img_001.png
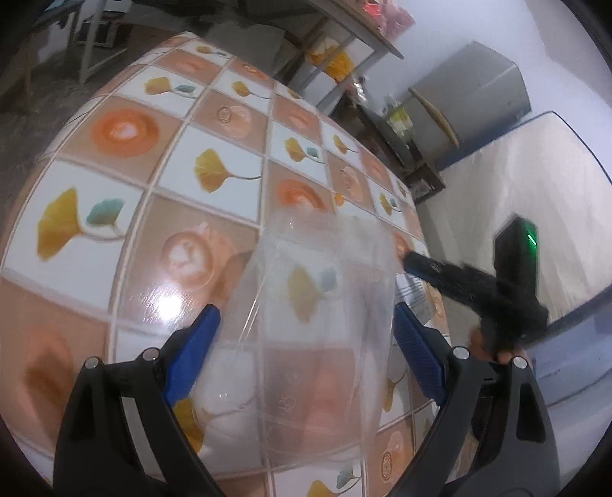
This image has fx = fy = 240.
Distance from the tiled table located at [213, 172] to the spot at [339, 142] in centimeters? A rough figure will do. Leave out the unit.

28

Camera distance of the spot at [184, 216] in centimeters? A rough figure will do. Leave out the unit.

15

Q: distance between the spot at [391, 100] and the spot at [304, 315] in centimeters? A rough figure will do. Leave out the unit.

226

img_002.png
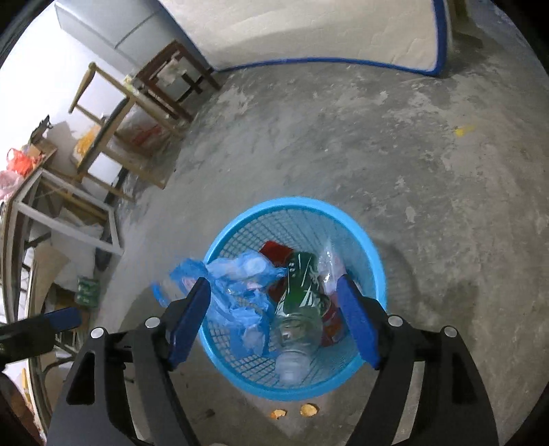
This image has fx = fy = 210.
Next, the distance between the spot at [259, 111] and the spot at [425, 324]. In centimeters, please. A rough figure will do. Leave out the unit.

84

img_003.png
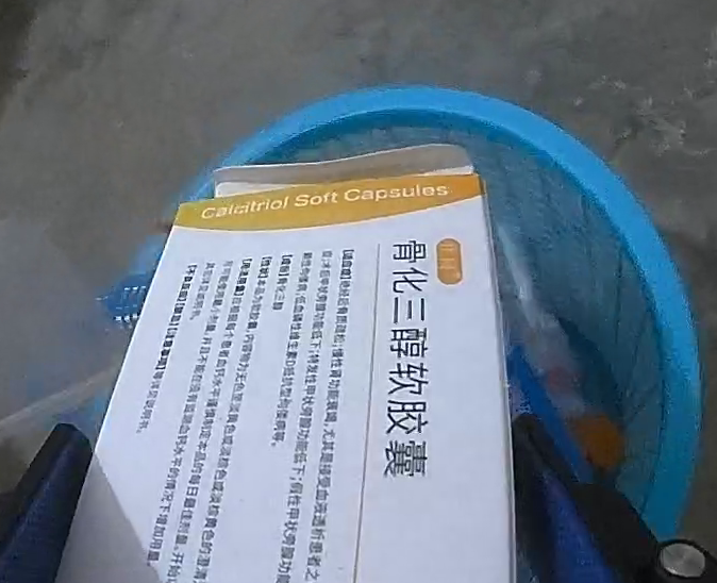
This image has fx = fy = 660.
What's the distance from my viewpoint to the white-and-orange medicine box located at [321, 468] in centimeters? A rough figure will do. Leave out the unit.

10

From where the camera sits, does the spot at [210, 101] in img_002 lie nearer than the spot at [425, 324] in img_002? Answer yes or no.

No

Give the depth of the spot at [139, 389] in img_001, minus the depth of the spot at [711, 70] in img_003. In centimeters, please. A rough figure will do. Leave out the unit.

-34

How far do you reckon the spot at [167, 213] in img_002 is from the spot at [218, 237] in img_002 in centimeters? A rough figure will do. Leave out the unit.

60

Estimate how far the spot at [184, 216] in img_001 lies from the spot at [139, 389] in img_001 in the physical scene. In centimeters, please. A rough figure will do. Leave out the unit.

13

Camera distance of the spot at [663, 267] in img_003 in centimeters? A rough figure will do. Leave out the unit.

18

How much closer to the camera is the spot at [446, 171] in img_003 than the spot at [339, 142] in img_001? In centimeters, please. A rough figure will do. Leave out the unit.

26

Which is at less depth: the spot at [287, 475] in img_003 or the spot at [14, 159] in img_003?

spot at [287, 475] in img_003

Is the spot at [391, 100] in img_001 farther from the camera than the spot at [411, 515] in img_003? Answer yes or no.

Yes

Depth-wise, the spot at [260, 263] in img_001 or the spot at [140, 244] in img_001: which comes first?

spot at [140, 244] in img_001

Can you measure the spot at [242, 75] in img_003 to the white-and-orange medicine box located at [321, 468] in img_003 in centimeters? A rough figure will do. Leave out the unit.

57

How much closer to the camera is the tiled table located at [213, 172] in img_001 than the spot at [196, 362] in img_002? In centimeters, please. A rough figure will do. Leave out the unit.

28

